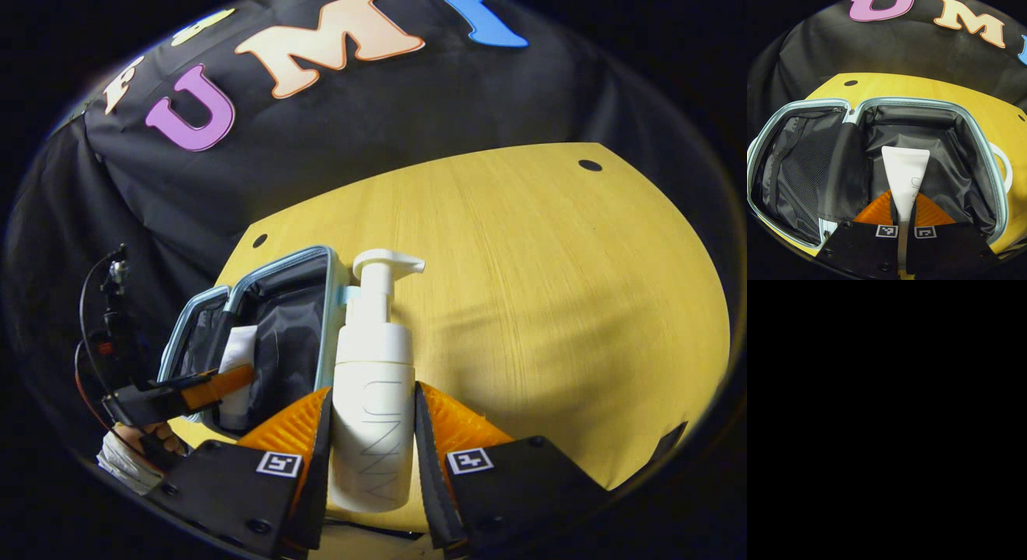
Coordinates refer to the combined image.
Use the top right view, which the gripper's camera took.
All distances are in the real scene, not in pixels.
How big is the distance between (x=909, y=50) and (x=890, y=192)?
0.575 m

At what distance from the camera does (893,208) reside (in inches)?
3.83

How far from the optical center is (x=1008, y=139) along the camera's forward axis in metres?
0.268

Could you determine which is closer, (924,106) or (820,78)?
(924,106)

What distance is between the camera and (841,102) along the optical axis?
9.45 inches

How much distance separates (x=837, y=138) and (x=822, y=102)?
0.453 ft

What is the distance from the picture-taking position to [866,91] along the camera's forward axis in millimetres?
406

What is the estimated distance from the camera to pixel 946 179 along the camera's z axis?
0.196m

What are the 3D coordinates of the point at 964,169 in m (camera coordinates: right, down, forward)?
(0.146, 0.066, 0.198)

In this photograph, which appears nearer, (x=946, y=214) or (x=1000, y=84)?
(x=946, y=214)

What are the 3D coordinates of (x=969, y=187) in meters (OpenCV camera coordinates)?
(0.147, 0.100, 0.176)

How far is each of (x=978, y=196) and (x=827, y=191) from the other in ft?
0.746

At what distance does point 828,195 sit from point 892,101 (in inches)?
8.33

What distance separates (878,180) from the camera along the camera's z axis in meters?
0.199

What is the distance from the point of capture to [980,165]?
159 mm

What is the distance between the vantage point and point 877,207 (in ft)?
0.325

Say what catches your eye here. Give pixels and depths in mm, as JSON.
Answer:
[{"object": "tube", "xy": [905, 171], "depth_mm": 132}, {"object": "open suitcase", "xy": [931, 104], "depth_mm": 235}]
